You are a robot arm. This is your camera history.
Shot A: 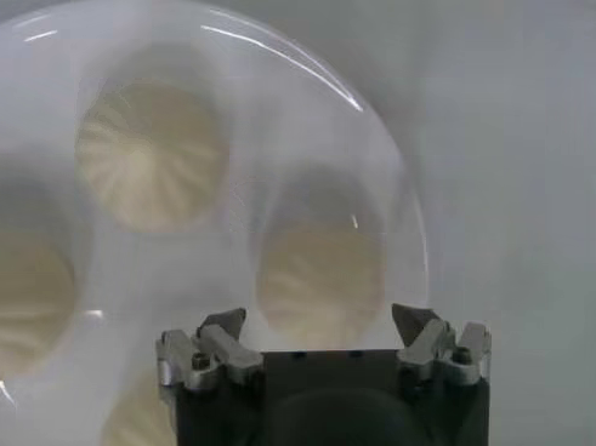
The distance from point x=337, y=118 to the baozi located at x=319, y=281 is 10.7 centimeters.
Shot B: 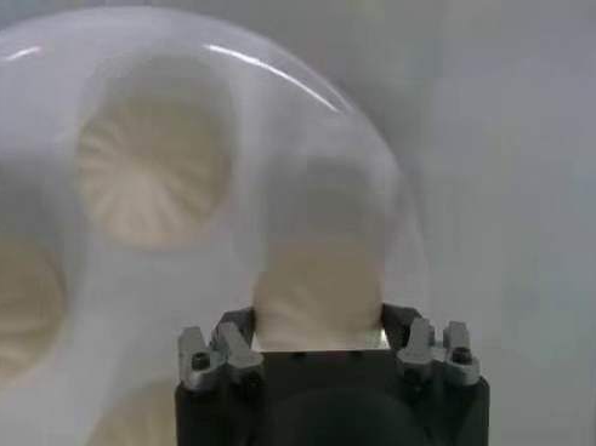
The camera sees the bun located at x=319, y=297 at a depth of 22.7 centimeters.
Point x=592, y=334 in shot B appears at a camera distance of 32.0 centimeters.
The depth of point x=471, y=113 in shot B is 28.6 centimeters.
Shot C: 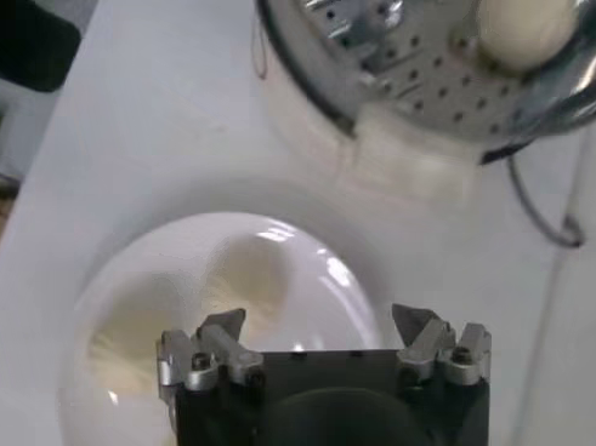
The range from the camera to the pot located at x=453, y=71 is 31.9 centimeters.
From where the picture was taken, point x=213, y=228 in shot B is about 24.7 centimeters away.
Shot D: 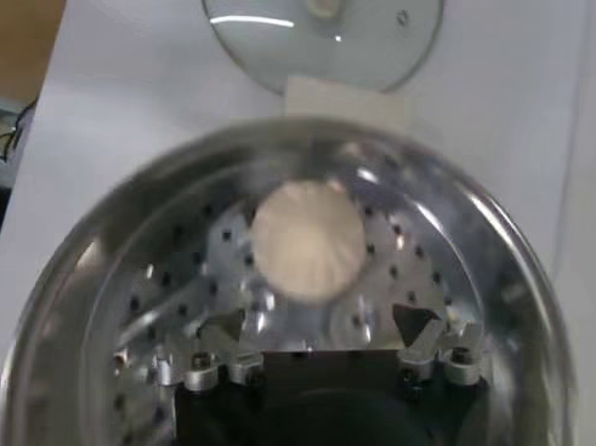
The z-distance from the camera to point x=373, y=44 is 46.2 centimeters.
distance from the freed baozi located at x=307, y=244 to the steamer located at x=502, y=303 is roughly 12.6 centimeters
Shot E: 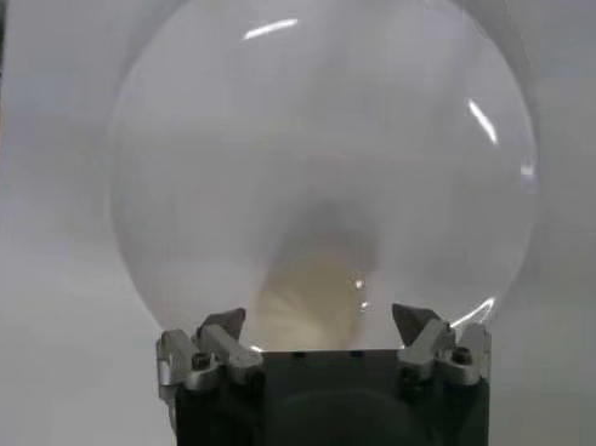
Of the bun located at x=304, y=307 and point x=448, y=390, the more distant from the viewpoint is the bun located at x=304, y=307.
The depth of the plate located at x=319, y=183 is 31.3 centimeters.
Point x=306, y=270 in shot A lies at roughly 26.5 centimeters from the camera.
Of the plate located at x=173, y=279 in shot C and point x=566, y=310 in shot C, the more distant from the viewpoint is point x=566, y=310 in shot C.
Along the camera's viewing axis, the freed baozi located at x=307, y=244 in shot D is 23.6 centimeters out.
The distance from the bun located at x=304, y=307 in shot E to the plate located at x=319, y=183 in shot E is 9.7 centimeters.
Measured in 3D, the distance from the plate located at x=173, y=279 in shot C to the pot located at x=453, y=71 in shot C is 31.7 centimeters.
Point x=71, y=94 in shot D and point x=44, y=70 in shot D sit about 89.7 centimeters from each other.
